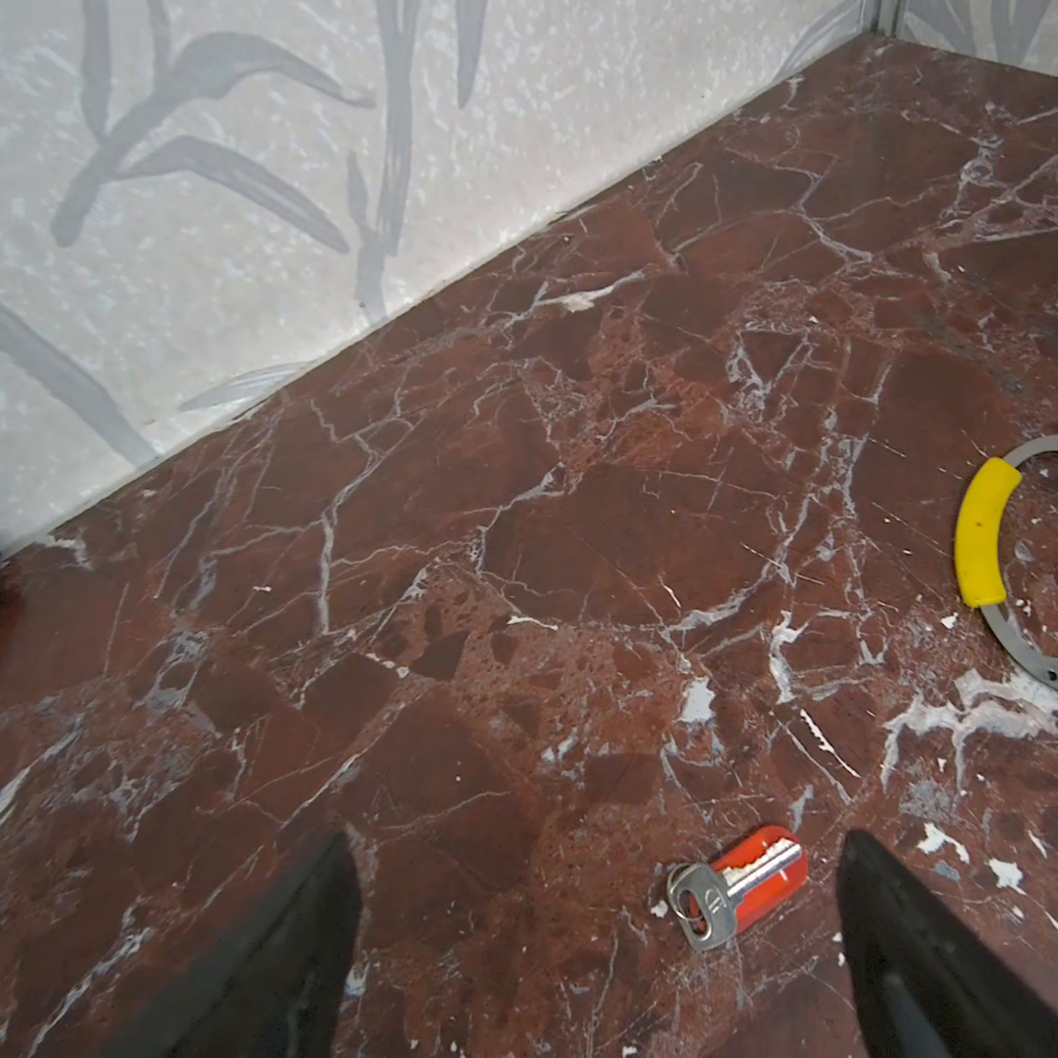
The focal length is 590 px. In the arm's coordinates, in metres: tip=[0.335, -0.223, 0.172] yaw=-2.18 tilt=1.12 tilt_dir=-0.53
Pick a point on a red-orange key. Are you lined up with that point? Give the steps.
Red-orange key: at (724, 894)
Spot straight below the gripper: (665, 947)
Offset right in the picture ≈ 0.024 m
Offset up in the picture ≈ 0.014 m
Picture right, in the arm's axes = (cos(yaw), sin(yaw)) = (cos(-2.18), sin(-2.18)) = (-0.572, -0.820)
Picture up, in the arm's axes = (-sin(yaw), cos(yaw)) = (0.820, -0.572)
Move = offset right × picture right + offset up × picture up = 0.024 × (-0.572, -0.820) + 0.014 × (0.820, -0.572) = (-0.002, -0.028) m
New position = tip + move = (0.335, -0.223) + (-0.002, -0.028) = (0.333, -0.251) m
Length of the move = √((-0.002)² + (-0.028)²) = 0.028 m
Lined up (within 0.02 m)? 0.028 ≥ 0.02, so no
